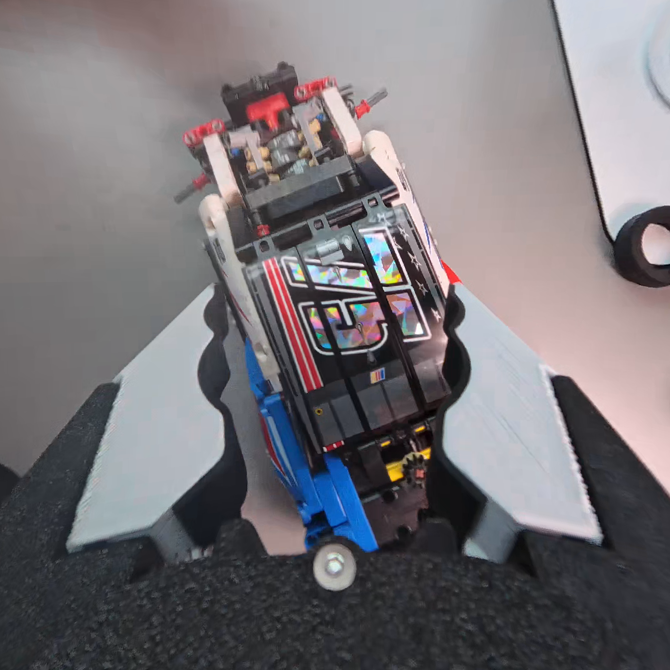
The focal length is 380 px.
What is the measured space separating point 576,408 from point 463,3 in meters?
0.263

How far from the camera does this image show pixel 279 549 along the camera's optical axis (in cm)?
21.6

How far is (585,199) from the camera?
21.9cm

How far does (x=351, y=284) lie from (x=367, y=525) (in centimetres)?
10.2

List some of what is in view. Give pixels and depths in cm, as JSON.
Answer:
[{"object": "brick-built toy race car", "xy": [342, 310], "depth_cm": 15.1}]

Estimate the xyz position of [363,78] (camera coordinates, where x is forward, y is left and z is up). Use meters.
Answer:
(0.225, -0.018, 0.156)

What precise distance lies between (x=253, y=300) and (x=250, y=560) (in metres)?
0.112

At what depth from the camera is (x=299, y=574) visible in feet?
0.171

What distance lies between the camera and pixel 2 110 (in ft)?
0.757

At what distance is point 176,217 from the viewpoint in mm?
226

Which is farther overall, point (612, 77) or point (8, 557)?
point (612, 77)

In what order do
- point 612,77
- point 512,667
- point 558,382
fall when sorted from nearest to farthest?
point 512,667 < point 558,382 < point 612,77

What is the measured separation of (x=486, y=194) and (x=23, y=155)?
27.9cm

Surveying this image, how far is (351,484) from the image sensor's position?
0.164m

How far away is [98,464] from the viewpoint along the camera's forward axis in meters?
0.071

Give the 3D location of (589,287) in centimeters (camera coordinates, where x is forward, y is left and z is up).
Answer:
(21.7, -14.7, 2.8)

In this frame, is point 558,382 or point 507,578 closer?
point 507,578

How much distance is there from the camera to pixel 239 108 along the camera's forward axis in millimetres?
198
